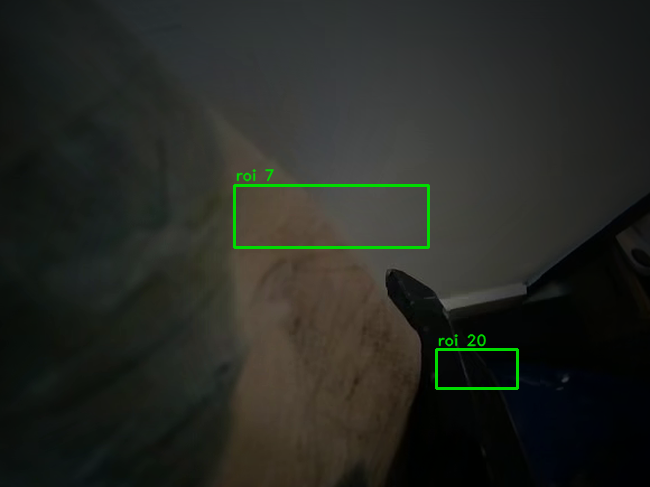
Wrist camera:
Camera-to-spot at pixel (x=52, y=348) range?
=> 7 centimeters
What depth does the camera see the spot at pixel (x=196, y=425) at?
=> 6 centimeters
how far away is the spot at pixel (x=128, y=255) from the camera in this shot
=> 8 centimeters
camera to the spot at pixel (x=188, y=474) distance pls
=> 6 centimeters
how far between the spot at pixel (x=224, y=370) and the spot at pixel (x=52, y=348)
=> 3 centimeters
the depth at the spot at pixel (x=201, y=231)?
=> 8 centimeters
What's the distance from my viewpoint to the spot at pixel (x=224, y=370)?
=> 7 centimeters
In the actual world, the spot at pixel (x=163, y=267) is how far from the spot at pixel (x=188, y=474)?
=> 3 centimeters
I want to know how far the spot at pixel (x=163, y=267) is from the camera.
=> 7 centimeters
